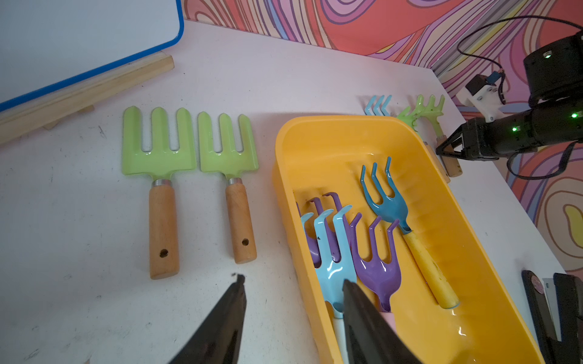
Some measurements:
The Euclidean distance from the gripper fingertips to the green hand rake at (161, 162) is 205mm.
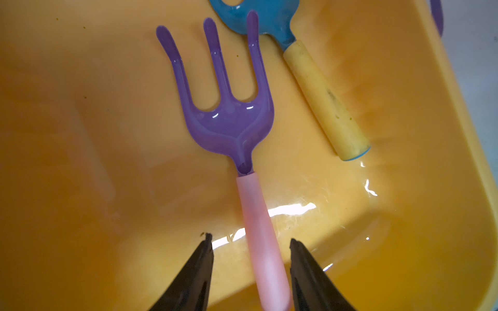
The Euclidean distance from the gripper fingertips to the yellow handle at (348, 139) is 111mm.
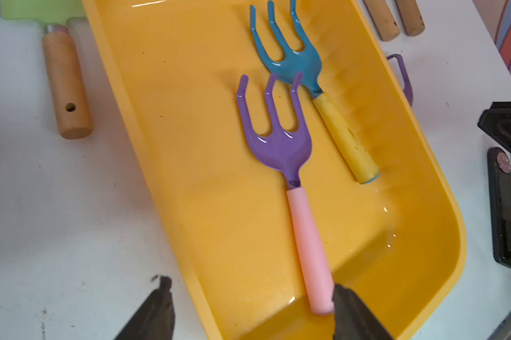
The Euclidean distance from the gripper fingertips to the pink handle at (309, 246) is 187mm.
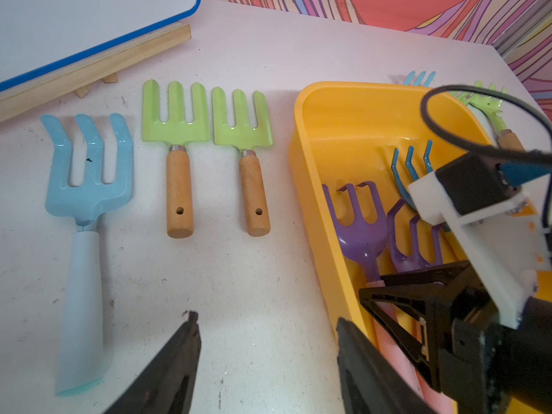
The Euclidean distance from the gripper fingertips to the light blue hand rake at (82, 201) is 198mm.
